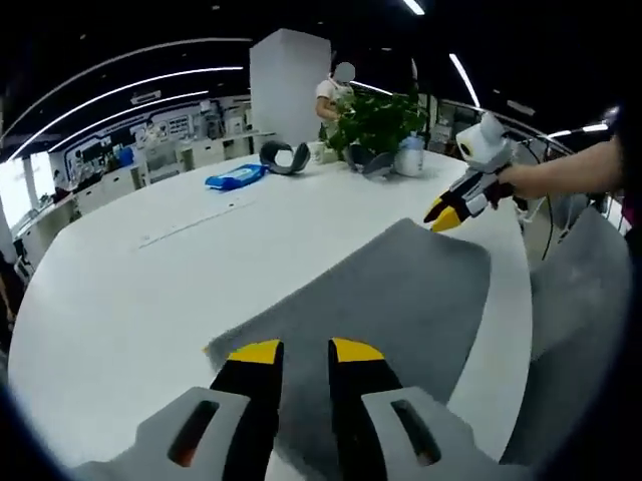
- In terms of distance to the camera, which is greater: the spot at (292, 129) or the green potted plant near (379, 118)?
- the spot at (292, 129)
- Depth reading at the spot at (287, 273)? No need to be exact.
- 26 centimetres
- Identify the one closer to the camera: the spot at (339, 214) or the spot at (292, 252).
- the spot at (292, 252)
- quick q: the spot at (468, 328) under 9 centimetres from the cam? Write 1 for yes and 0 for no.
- 0
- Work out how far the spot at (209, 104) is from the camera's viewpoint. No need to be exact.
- 469 centimetres
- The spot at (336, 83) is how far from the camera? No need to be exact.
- 131 centimetres
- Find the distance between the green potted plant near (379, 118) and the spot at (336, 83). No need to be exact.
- 113 centimetres
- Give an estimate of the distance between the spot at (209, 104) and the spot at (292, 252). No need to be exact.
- 672 centimetres
